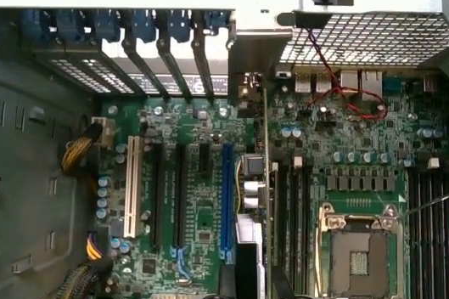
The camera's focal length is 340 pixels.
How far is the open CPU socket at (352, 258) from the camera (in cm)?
29.8
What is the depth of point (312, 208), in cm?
29.3
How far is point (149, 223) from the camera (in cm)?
29.3
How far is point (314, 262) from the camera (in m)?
0.287
